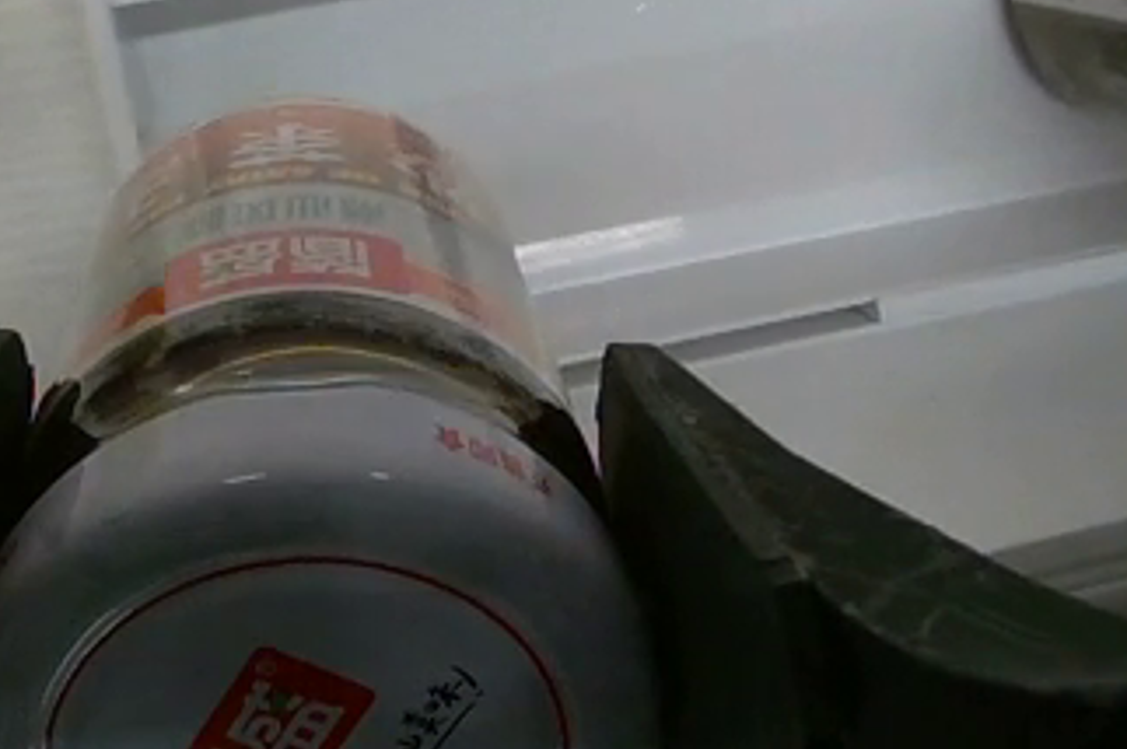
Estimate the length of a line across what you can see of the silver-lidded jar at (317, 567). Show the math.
Actual size: about 5.1 cm
Opposite edges: (57, 481), (648, 678)
Apparent size = sqrt((648 - 57)^2 + (678 - 481)^2) = 623 px
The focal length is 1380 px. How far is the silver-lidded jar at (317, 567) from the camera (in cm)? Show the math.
Depth = focal length * actual size / apparent size = 1380 * 5.1 / 623 = 11.3 cm
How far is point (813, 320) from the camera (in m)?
0.265
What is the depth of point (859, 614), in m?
0.075
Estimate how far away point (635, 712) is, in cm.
11.2
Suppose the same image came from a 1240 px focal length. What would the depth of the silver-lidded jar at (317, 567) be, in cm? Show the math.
Depth = focal length * actual size / apparent size = 1240 * 5.1 / 623 = 10.2 cm
